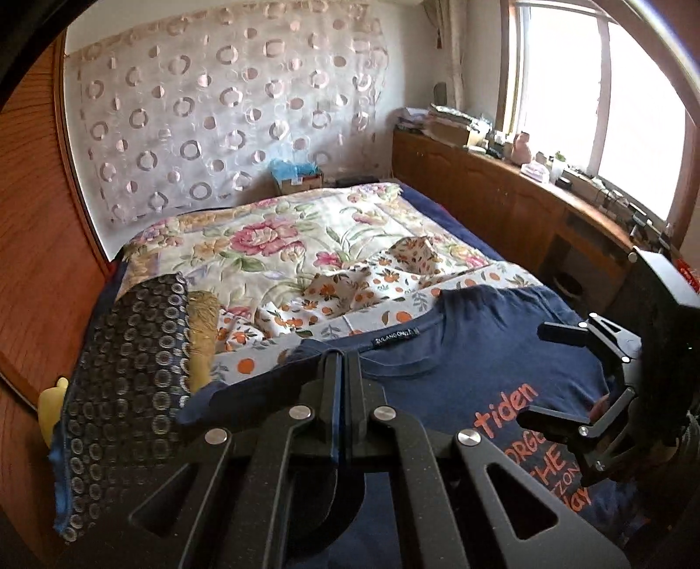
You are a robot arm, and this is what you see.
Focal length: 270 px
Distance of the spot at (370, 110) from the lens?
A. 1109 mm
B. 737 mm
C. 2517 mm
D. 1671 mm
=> D
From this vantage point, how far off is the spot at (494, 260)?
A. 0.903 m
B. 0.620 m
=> A
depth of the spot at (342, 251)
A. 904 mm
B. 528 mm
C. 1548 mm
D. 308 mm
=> A
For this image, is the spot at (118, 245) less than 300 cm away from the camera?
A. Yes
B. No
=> A
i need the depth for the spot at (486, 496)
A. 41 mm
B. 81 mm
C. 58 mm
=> A
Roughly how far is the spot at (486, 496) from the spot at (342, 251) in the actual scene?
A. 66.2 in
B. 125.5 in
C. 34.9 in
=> C
